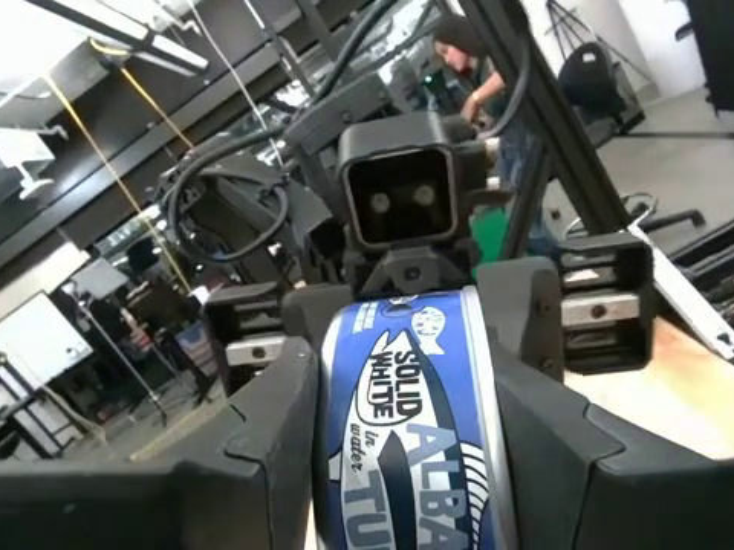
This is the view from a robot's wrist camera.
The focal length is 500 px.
**Question:** Compare the spot at pixel (575,28) with the spot at pixel (323,320): which one is closer to the camera?
**Answer:** spot at pixel (323,320)

**Question:** The spot at pixel (453,207): less than 10 cm from camera? True or false?
**Answer:** false

**Question:** Tell me how far into the scene the spot at pixel (138,118) sits, measured from the camera. (Unit: centimeters) Roughly is fine.
**Answer:** 406

**Question:** Could you check which is nearer to the camera, the spot at pixel (222,92) or the spot at pixel (398,460)?
**Answer:** spot at pixel (398,460)

**Question:** Determine whether the spot at pixel (361,511) is positioned at a distance of less than 20 cm from the camera. True or false?
**Answer:** true

**Question:** Between the spot at pixel (361,511) and the spot at pixel (398,460), how far is it, in centimeters? Roughly is fine.
**Answer:** 1

